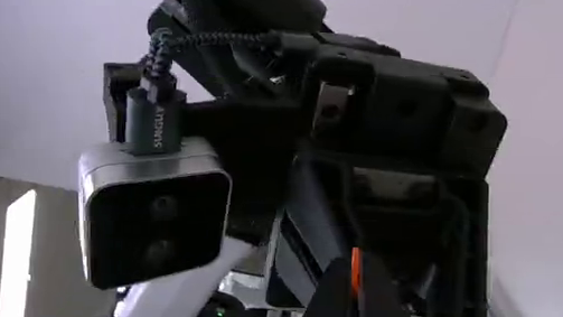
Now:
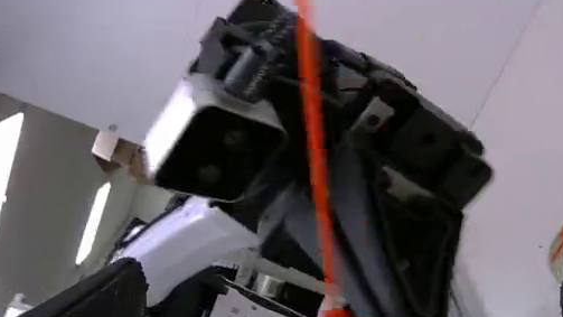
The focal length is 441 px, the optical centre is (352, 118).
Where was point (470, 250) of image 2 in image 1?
[497, 254]
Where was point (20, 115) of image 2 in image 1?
[31, 192]
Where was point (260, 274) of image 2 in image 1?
[289, 310]
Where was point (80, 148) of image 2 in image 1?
hidden
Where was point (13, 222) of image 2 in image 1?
[41, 300]
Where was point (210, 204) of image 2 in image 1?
hidden
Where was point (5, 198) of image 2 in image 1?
[29, 277]
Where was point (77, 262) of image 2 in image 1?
out of view
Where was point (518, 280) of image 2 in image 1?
[552, 279]
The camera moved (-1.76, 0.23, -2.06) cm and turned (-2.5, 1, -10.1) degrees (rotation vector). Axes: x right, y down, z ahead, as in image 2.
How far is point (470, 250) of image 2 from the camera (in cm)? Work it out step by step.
In image 1: (497, 254)
Lens distortion: small
With the camera's turn undone = (497, 254) rotated by (2.5, -1, 10.1) degrees = (463, 255)
Parallax in x = 463 - 470 = -7 px, too small to triangulate
Estimated depth: about 75.0 cm
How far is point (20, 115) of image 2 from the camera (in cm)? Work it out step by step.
In image 1: (31, 192)
Lens distortion: small
With the camera's turn undone = (31, 192) rotated by (2.5, -1, 10.1) degrees = (14, 115)
Parallax in x = 14 - 20 = -6 px, too small to triangulate
Estimated depth: about 293.4 cm
